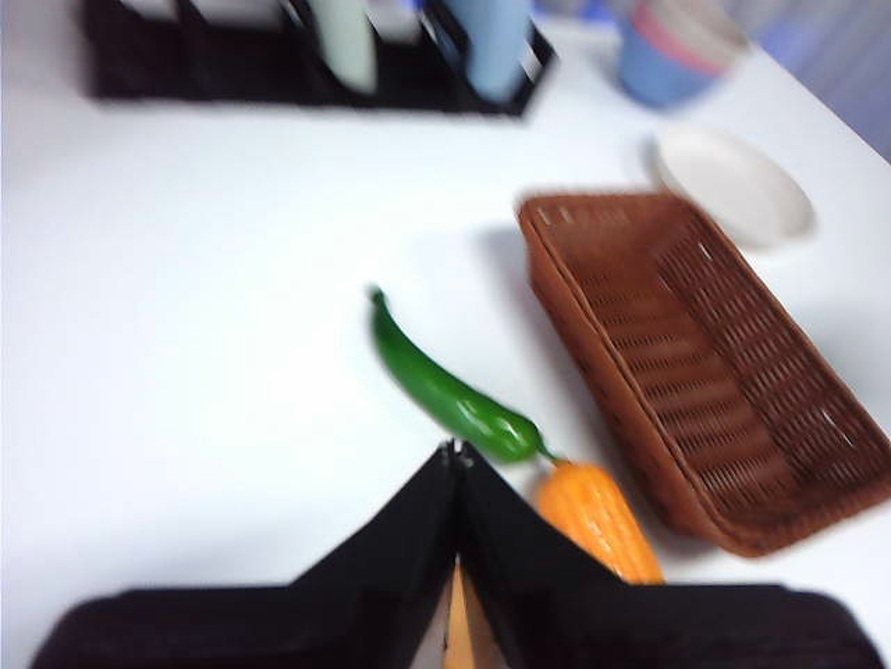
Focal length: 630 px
- Is the robot's gripper left of the corn at column 599, row 514 in this frame?
1) Yes 2) No
- 1
- If the gripper's fingertips can travel only 120mm, is the cucumber at column 447, row 382 out of reach?
1) Yes 2) No
- 1
- If we drive the gripper forward 80mm, do the fingertips stop short of the point where they'd be even with the corn at column 599, row 514?
1) No 2) Yes
- 2
- Which vertical direction in the image is the corn at column 599, row 514 from the cucumber at column 447, row 382? Pick up or down.
1) down 2) up
- 1
